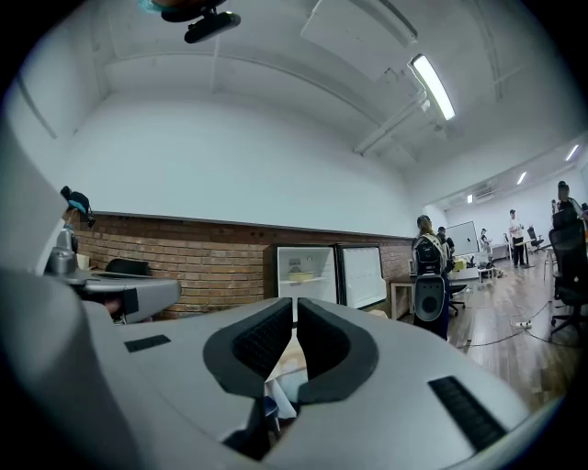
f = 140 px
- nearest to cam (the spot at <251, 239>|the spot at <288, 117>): spot at <251, 239>
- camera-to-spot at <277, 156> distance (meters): 1.35
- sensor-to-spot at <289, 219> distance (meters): 1.24
